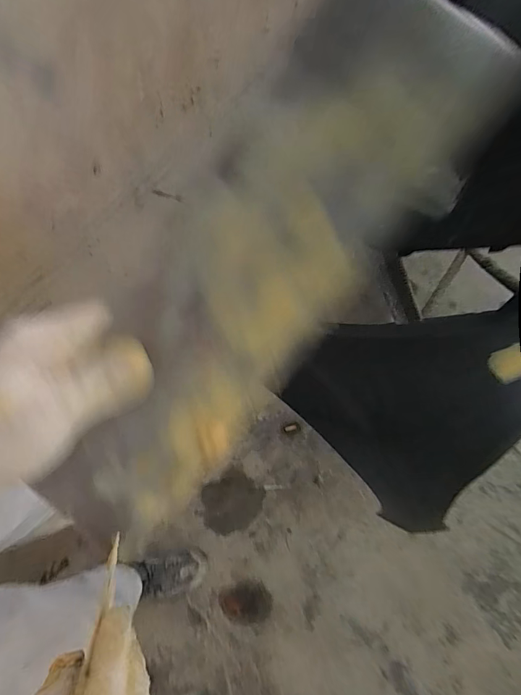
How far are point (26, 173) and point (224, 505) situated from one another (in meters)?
1.24

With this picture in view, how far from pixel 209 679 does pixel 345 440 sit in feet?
2.90

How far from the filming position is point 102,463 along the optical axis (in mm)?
225

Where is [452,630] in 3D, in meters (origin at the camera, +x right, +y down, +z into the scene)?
(0.500, 0.735, 1.004)

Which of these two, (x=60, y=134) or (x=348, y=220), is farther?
(x=60, y=134)

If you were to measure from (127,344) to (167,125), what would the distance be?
1720 mm

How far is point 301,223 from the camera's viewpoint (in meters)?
0.18

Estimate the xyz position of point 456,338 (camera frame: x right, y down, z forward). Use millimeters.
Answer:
(201, -10, 378)

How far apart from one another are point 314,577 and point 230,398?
104.6 cm

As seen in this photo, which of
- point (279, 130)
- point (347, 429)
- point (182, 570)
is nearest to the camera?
point (279, 130)

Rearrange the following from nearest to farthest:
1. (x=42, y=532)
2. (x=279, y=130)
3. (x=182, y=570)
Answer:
(x=279, y=130) < (x=42, y=532) < (x=182, y=570)

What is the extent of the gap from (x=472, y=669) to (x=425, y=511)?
0.72m

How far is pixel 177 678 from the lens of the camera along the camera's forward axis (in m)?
0.98

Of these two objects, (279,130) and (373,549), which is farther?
(373,549)

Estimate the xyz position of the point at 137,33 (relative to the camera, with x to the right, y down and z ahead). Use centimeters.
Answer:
(-42.0, -107.8, 118.8)

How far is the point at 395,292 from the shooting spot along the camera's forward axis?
76.4 cm

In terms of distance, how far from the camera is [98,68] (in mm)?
1158

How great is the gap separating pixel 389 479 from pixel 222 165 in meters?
0.54

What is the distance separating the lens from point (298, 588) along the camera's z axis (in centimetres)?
103.8

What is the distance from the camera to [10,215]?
1192mm

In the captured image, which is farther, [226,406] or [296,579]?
[296,579]

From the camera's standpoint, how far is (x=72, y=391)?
0.19m

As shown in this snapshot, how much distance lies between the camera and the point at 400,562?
3.382ft
